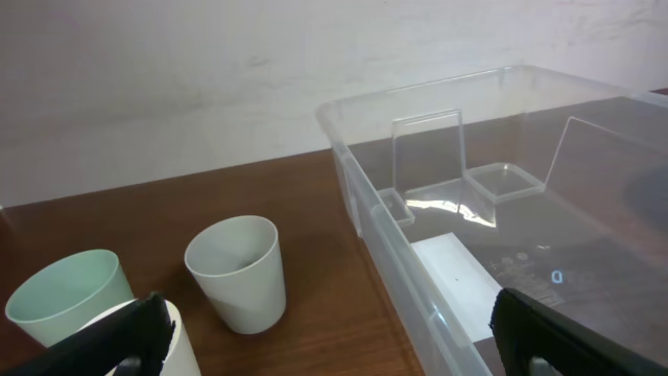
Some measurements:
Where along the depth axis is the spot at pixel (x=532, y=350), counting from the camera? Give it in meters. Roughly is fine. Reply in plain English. The spot at pixel (x=532, y=350) lies at roughly 0.08 m from the camera.
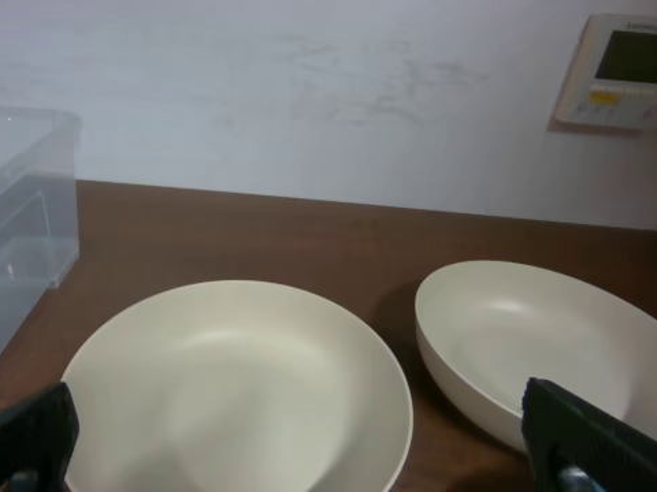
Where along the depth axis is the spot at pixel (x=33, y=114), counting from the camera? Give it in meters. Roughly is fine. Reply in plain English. The spot at pixel (x=33, y=114) lies at roughly 0.37 m from the camera.
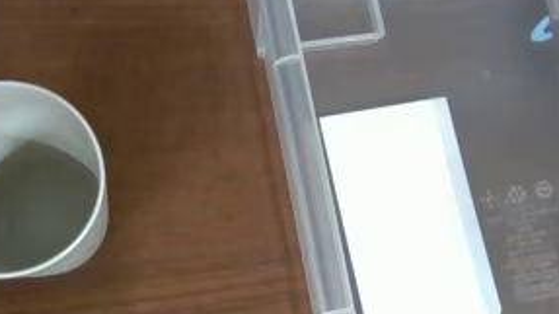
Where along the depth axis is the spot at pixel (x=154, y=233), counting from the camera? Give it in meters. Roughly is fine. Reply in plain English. The spot at pixel (x=154, y=233) lies at roughly 0.32 m from the camera.
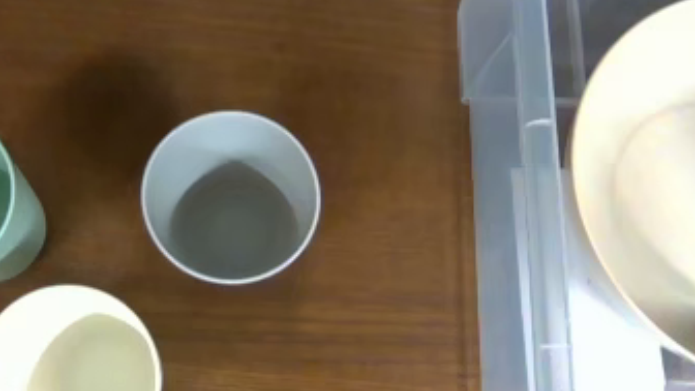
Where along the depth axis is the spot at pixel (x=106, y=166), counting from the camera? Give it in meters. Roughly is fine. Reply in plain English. The spot at pixel (x=106, y=166) lies at roughly 0.37 m from the camera.
